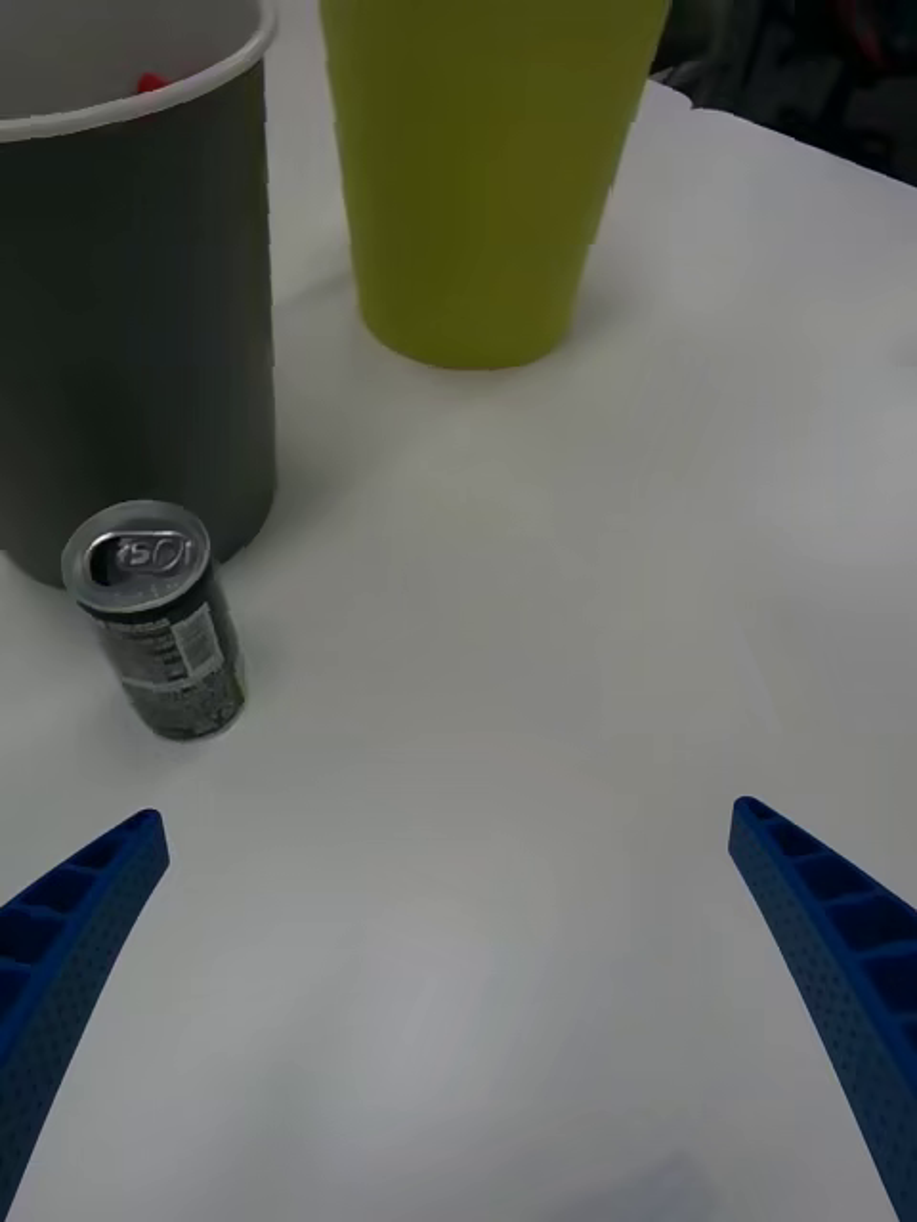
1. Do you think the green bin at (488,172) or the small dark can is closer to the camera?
The small dark can.
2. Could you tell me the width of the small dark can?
Roughly 49 mm.
